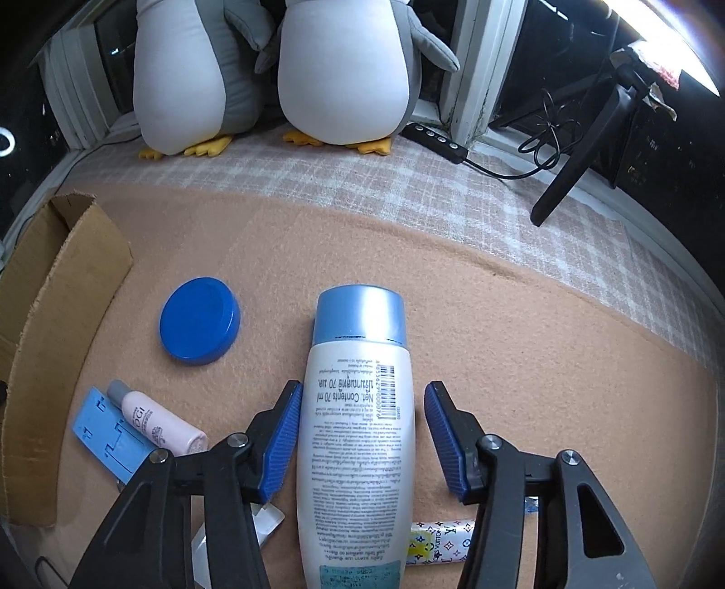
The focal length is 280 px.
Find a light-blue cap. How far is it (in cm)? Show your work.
Pixel: (360, 316)
Opposite edges: (316, 314), (404, 316)
Apparent size = √((404 − 316)² + (316 − 314)²) = 88 px
True size ≈ 4.0 cm
Distance = focal length × true size / apparent size = 280 × 4.0 / 88 = 12.7 cm
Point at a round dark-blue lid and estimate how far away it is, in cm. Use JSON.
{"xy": [199, 319], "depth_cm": 13.1}
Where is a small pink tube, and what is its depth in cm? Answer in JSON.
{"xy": [156, 418], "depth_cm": 10.2}
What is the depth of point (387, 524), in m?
0.080
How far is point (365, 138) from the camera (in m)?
0.209
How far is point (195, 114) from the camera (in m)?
0.181
